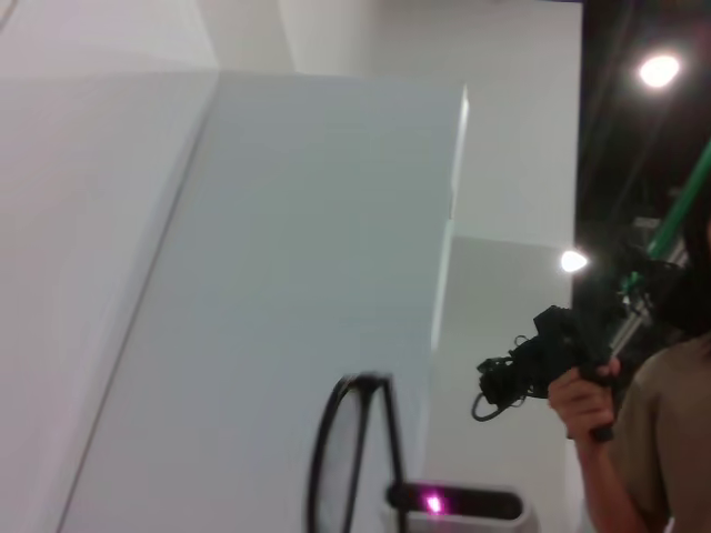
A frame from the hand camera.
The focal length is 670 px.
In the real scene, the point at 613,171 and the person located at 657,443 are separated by 3474 millimeters, point to point.
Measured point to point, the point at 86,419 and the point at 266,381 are 210 millimeters apart.
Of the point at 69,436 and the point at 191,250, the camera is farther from the point at 191,250.
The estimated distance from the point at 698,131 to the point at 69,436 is 3511 millimeters.
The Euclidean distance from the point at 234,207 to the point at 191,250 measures 87 millimeters.
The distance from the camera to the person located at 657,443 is 865 millimeters.
